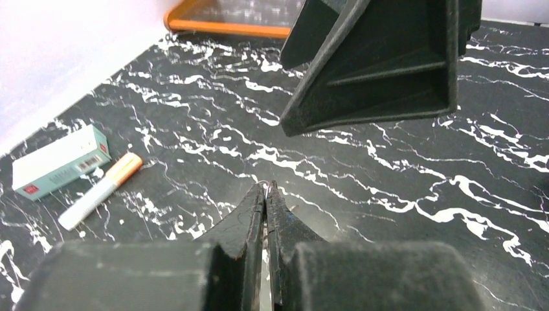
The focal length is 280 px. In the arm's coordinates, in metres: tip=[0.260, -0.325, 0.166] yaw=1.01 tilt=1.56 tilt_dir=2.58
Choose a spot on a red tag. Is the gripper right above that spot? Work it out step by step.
Red tag: at (31, 188)
Where the gripper would land: (291, 276)
Offset right in the image ≈ -0.334 m
Offset up in the image ≈ 0.118 m
Image right, in the arm's axes = (cos(yaw), sin(yaw)) = (cos(1.01), sin(1.01)) = (0.532, 0.847)
Image up, in the arm's axes = (-sin(yaw), cos(yaw)) = (-0.847, 0.532)
Move = offset right × image right + offset up × image up = -0.334 × (0.532, 0.847) + 0.118 × (-0.847, 0.532) = (-0.278, -0.220) m
Target = tip + move = (0.260, -0.325) + (-0.278, -0.220) = (-0.018, -0.545) m
Distance to move = √((-0.278)² + (-0.220)²) = 0.355 m
Lined up (within 0.02 m)? 0.355 ≥ 0.02, so no
